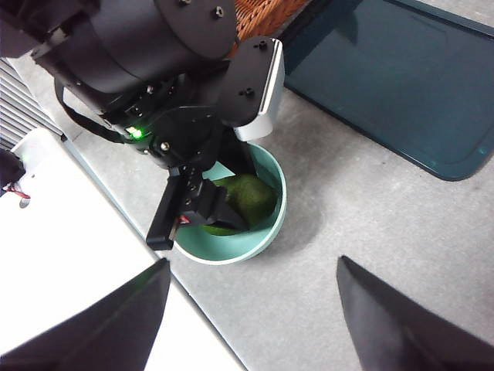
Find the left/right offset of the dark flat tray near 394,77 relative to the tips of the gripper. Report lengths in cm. right by 14.8
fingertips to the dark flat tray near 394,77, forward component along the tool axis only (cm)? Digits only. 27.6
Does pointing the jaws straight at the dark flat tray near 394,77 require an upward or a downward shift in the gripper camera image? up
